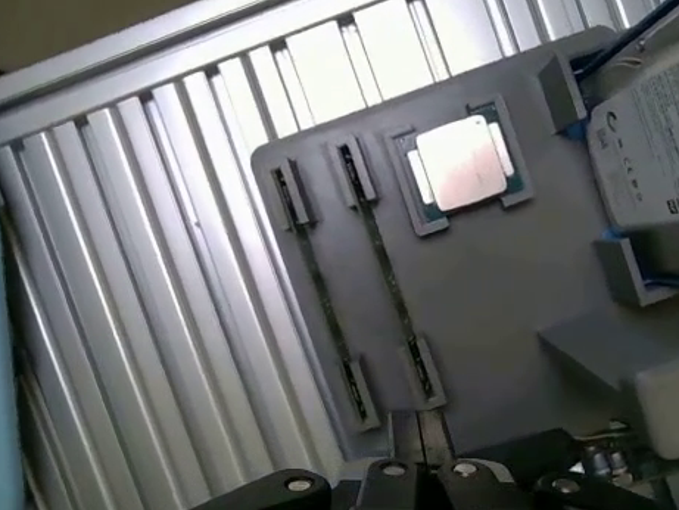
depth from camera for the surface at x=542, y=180 Somewhere near 12 inches.
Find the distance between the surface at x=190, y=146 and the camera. Depth: 13 inches.
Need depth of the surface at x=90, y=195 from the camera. Close to 13 inches.
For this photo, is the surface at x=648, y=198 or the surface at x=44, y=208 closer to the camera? The surface at x=648, y=198 is the nearer one.
